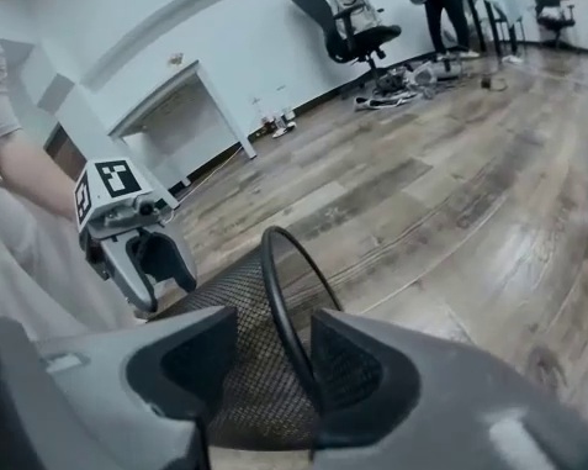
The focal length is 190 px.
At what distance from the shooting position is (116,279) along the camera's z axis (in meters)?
0.147

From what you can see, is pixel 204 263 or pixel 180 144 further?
pixel 180 144

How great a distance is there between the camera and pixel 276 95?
4.875 feet

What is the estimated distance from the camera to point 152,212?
207 mm

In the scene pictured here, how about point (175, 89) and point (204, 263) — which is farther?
point (175, 89)

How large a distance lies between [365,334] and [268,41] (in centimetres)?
210.6

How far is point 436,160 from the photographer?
0.438m

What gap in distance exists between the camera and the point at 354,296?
31.8 centimetres

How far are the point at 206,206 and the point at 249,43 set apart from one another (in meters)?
1.556

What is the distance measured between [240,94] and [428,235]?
1830mm

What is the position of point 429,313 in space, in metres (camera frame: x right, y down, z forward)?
(0.204, 0.122, 0.244)

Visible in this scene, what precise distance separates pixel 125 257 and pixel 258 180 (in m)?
0.796

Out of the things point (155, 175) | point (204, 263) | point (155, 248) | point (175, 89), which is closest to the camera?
point (155, 248)

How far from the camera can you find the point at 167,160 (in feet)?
4.811

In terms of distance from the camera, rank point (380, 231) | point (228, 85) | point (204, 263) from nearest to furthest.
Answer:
point (380, 231), point (204, 263), point (228, 85)

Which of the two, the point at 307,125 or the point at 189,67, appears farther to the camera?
the point at 307,125

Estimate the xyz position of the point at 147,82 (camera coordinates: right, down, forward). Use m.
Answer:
(-1.272, -1.327, 1.005)

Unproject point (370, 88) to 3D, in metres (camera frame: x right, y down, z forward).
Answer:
(0.741, -1.318, 1.355)

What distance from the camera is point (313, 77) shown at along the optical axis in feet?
4.824

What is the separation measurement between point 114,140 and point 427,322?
5.851 feet

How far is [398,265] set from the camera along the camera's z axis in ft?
1.042

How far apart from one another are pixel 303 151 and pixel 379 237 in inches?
27.59

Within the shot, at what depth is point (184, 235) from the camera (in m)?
0.843
